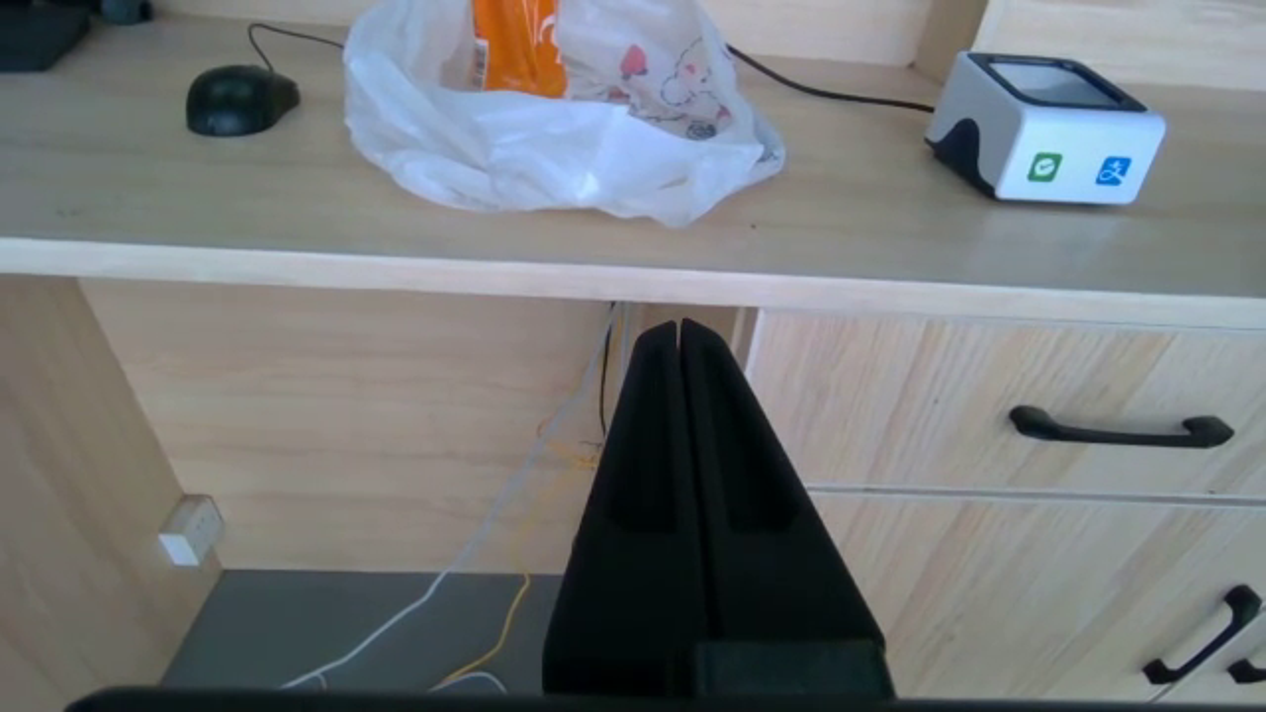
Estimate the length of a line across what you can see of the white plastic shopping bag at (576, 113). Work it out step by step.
Physical size ≈ 24.1 cm
Edges: (345, 113), (758, 113)
Size in the image = 758 - 345 = 413 px
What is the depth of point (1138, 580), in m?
0.481
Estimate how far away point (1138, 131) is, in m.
0.383
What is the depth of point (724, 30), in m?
0.684
